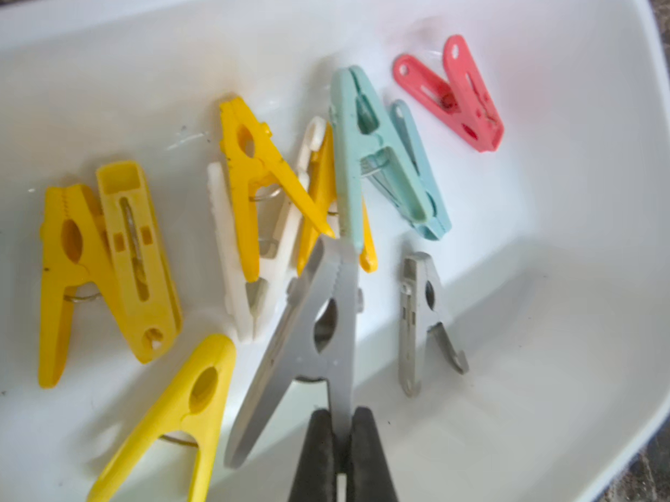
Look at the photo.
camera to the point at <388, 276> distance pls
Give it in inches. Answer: 6.2 in
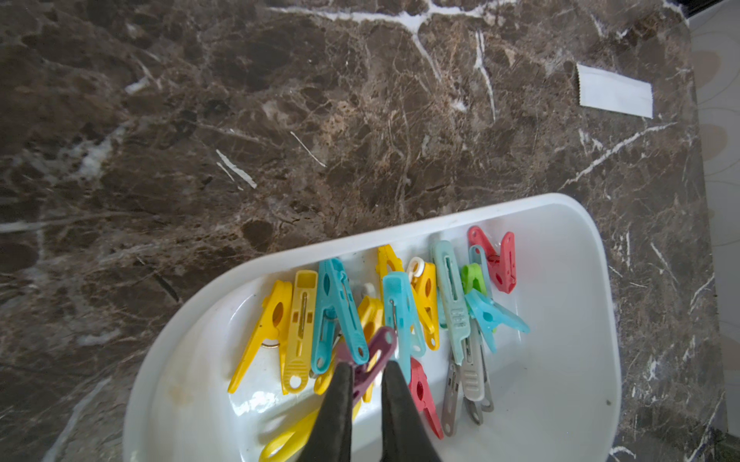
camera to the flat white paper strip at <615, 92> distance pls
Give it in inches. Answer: 11.5 in
